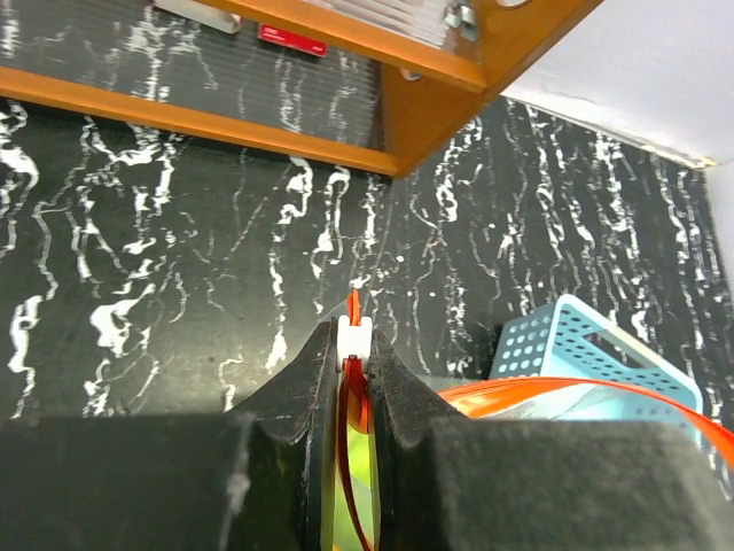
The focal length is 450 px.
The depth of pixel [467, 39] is 34.2 cm.
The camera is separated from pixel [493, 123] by 56.7 cm.
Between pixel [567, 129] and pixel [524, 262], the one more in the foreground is pixel [524, 262].
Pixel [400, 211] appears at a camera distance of 46.7 cm.
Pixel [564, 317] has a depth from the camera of 43.4 cm.
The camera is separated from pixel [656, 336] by 59.0 cm.
